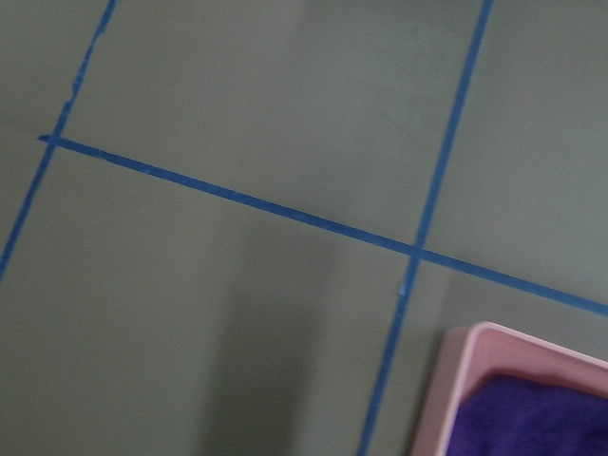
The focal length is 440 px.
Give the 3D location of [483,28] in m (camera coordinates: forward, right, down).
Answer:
(0.466, 0.189, -0.211)

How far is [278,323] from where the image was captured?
0.432 metres

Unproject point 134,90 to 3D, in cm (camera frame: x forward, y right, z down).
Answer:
(47.9, -18.6, -14.8)

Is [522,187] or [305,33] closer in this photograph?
[522,187]

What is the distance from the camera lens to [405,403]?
0.413 metres

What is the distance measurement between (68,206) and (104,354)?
6.26 inches

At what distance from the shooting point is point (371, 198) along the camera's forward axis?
1.459 feet

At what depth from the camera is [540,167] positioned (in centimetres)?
43.9

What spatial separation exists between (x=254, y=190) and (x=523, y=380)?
313mm

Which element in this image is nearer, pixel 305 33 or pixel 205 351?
pixel 205 351

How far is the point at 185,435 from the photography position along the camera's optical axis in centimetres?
42.2

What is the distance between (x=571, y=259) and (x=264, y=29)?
0.394 meters

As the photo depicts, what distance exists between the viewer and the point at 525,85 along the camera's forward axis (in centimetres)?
45.4

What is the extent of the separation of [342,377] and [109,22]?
1.509ft

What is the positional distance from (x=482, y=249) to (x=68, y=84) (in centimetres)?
47.4

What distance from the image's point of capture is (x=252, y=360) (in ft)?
1.405

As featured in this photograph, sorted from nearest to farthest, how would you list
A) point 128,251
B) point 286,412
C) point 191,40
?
point 286,412 → point 128,251 → point 191,40

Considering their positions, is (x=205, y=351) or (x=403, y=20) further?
(x=403, y=20)

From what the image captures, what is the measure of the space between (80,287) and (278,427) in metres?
0.245

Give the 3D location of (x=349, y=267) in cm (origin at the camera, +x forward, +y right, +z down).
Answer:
(43.6, 4.4, 4.1)

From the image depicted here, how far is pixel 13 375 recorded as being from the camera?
1.446ft

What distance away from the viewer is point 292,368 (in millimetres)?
425

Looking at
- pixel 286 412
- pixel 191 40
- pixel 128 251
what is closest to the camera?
pixel 286 412
